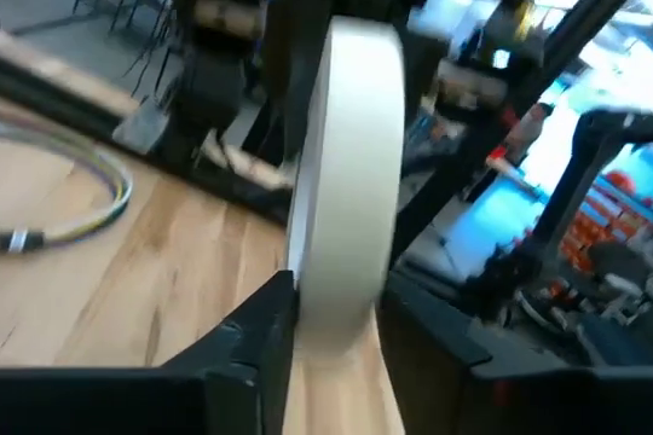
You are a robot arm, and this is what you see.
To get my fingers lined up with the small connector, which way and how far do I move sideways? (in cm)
Left: 26.1 cm.
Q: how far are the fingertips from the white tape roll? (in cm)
3.6 cm.
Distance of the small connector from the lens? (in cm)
34.1 cm.
